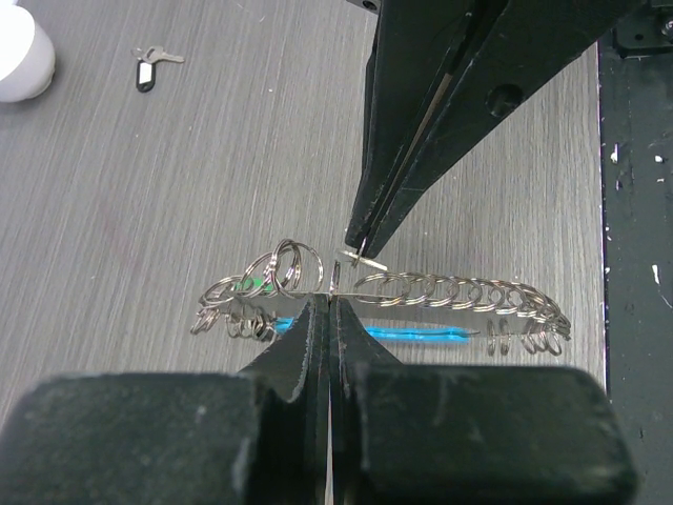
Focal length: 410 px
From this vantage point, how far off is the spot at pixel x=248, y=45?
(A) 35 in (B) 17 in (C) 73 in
(B)
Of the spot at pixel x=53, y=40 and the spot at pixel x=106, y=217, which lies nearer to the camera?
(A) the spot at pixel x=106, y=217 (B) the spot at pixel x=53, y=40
(A)
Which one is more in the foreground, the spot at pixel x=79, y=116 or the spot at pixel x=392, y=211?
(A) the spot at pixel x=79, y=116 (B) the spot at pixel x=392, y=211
(B)
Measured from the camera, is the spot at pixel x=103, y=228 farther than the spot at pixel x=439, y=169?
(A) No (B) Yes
(B)
